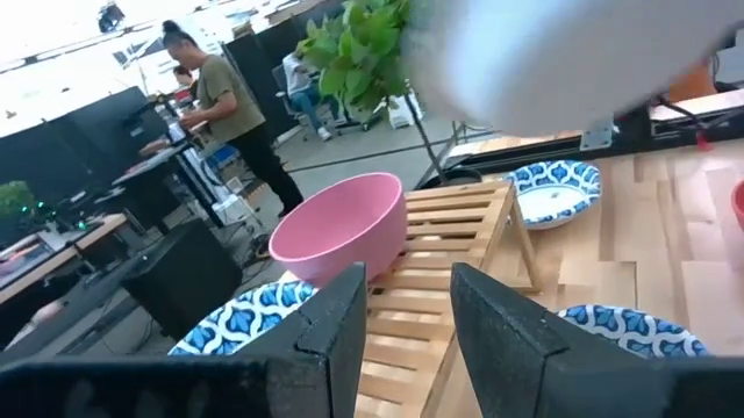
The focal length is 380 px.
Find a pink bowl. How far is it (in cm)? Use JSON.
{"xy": [342, 230], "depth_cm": 45.0}
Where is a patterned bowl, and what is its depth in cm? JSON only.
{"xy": [652, 337], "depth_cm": 35.7}
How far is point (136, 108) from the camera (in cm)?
285.2
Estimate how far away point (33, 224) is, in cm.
238.0
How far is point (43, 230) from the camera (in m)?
2.355
